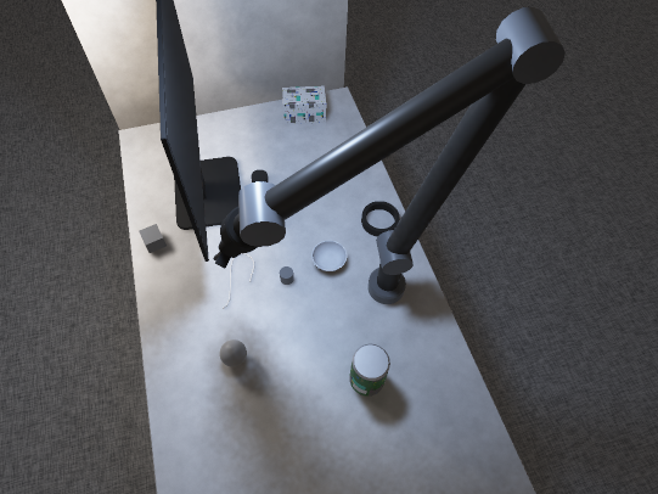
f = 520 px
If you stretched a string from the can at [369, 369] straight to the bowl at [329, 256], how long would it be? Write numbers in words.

One foot

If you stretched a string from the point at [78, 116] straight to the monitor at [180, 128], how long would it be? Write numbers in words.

Six feet

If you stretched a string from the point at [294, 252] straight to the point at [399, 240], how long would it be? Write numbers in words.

One foot

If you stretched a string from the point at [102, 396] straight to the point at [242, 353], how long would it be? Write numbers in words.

Three feet

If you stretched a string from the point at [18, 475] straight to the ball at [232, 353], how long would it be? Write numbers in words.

Four feet

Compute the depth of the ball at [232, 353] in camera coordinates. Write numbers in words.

Three feet

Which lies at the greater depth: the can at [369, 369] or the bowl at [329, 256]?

The bowl

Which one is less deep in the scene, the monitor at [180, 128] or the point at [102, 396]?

The monitor at [180, 128]

